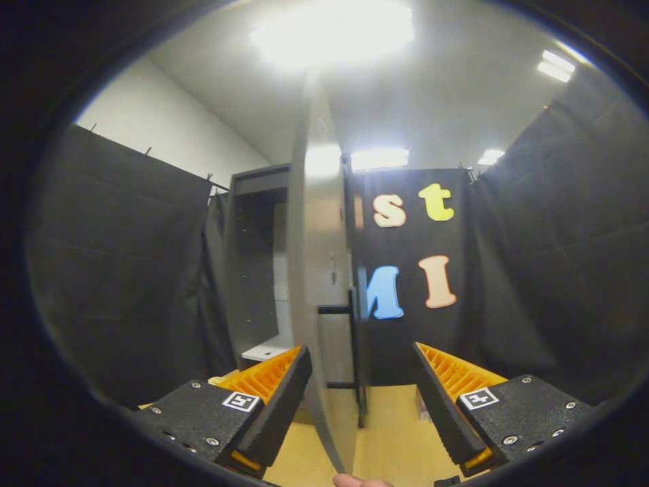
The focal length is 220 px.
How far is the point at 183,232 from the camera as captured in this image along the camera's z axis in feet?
3.952

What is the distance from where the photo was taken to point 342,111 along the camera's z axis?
1893 mm

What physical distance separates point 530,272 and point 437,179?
77.6 centimetres

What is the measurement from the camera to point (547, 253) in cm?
43.6

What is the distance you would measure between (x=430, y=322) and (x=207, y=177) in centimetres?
190.4

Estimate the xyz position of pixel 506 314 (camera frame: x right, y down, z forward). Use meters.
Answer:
(0.668, 0.309, 0.584)

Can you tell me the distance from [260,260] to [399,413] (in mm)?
735

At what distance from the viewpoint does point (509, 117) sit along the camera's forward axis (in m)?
1.365

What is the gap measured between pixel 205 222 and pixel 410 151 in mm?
2475

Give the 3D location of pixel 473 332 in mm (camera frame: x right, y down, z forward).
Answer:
(636, 451, 735)

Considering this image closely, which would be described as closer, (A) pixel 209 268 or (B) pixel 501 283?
(B) pixel 501 283

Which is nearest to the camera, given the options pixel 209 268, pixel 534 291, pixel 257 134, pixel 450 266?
pixel 534 291

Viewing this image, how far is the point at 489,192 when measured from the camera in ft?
2.506

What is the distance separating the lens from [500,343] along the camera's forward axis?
22.42 inches

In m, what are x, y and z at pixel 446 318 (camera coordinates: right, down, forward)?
(0.525, 0.384, 0.815)

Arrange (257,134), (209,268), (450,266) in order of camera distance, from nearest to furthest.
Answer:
(450,266)
(209,268)
(257,134)

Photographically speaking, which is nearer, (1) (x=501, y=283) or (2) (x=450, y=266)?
(1) (x=501, y=283)

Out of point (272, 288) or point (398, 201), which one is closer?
point (272, 288)

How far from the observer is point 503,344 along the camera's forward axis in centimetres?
55.1

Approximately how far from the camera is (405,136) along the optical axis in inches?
85.94

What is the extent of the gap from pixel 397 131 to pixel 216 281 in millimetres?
2407

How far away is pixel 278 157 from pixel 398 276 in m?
2.654

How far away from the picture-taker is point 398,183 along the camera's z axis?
1.156m
